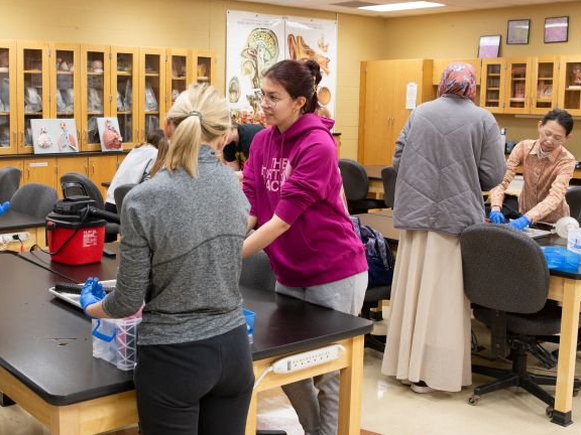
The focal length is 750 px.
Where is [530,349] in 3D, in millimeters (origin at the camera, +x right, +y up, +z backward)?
(1298, -722, -4295)

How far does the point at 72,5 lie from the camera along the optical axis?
8.34m

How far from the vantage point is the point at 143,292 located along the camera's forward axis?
1846mm

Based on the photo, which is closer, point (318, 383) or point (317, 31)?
point (318, 383)

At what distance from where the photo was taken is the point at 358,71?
38.5 feet

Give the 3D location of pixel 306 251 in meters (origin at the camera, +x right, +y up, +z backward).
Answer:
(0.06, -0.13, -2.83)

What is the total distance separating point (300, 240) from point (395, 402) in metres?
1.44

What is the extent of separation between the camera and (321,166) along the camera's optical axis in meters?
2.66

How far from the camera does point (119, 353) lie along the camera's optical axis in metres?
2.03

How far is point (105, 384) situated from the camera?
1.92 meters

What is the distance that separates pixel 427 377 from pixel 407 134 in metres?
1.25

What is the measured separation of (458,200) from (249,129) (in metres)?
1.41

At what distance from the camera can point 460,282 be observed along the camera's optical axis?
12.5ft

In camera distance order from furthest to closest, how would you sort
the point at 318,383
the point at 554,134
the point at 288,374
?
1. the point at 554,134
2. the point at 318,383
3. the point at 288,374

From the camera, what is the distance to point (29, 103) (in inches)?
307

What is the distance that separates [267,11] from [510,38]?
3.36m

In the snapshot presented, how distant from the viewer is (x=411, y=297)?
155 inches

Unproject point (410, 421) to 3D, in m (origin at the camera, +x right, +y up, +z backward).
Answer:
(0.56, -0.96, -3.67)

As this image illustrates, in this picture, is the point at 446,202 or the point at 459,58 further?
the point at 459,58

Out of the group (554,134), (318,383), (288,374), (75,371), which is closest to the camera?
(75,371)

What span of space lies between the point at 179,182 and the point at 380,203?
617 centimetres

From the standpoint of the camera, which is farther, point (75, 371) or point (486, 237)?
point (486, 237)

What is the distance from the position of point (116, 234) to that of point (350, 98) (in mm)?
7244
